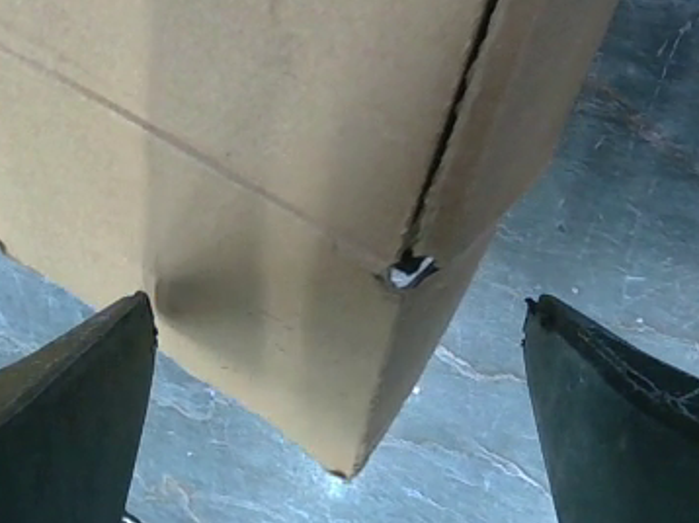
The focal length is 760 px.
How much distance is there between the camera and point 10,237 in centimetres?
17.1

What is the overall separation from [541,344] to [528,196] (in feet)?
0.139

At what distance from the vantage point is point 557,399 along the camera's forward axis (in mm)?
127

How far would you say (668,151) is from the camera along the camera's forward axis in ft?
0.482

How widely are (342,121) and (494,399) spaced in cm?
11.5

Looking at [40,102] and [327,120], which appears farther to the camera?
[40,102]

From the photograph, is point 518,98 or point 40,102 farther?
point 40,102

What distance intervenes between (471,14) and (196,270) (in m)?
0.073

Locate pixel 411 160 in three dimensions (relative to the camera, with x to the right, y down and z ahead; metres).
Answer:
(0.008, -0.013, 0.100)

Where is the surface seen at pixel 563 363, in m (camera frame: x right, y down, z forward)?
(0.035, 0.016, 0.124)

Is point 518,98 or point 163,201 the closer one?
point 518,98

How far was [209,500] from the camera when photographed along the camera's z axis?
0.290 meters

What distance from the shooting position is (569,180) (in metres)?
0.160

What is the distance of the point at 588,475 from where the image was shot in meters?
0.112

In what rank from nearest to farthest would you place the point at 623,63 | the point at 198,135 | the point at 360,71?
the point at 360,71 → the point at 198,135 → the point at 623,63

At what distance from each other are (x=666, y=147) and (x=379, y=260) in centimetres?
7.0

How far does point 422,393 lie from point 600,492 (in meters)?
0.103

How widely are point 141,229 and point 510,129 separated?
7.2cm

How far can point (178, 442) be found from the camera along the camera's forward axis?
0.929ft

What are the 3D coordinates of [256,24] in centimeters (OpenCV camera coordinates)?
(-1.3, -3.2, 10.3)

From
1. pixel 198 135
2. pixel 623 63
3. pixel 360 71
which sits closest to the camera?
pixel 360 71

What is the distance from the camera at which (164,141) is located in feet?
0.408

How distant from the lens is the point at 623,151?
151 mm
